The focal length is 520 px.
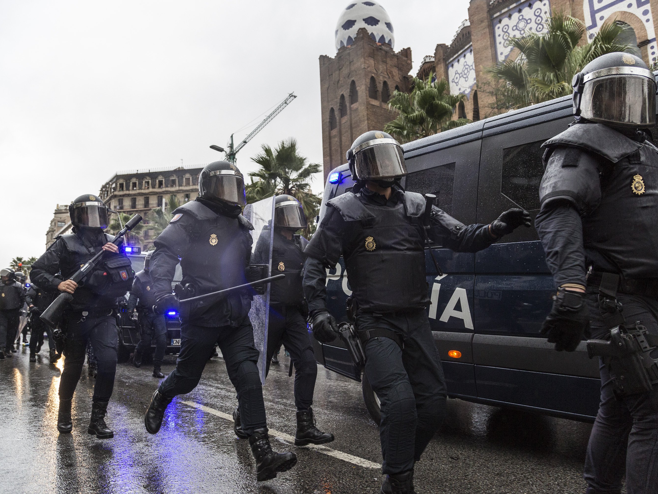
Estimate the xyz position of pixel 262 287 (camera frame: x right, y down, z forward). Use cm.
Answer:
(-48, 29, 373)

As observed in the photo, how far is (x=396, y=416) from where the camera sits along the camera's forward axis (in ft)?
8.04

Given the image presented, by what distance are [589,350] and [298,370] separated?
273cm

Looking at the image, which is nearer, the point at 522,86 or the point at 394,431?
the point at 394,431

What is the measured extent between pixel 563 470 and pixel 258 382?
1988mm

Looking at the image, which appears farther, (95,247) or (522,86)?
(522,86)

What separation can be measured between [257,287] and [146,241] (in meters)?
68.8

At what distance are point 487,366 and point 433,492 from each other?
1018mm

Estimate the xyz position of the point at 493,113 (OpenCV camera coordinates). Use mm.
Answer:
(6411, -5196, 20175)

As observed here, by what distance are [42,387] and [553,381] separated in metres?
6.43

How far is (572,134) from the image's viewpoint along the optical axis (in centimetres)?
213

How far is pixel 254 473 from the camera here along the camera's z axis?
3319 millimetres

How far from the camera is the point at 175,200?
1365 inches

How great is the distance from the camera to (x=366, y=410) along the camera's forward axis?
5098 millimetres

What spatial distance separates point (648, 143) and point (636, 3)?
59.7 feet

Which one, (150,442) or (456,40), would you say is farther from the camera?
(456,40)

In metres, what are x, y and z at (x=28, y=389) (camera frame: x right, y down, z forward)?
(-3.86, 1.83, 6.72)

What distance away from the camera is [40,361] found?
1020cm

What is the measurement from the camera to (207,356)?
351cm

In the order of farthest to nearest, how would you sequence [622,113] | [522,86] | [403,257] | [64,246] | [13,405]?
[522,86], [13,405], [64,246], [403,257], [622,113]

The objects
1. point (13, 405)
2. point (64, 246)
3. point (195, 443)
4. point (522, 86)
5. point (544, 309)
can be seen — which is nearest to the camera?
point (544, 309)

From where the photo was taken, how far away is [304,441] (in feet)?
12.8

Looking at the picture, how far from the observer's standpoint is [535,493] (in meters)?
2.86
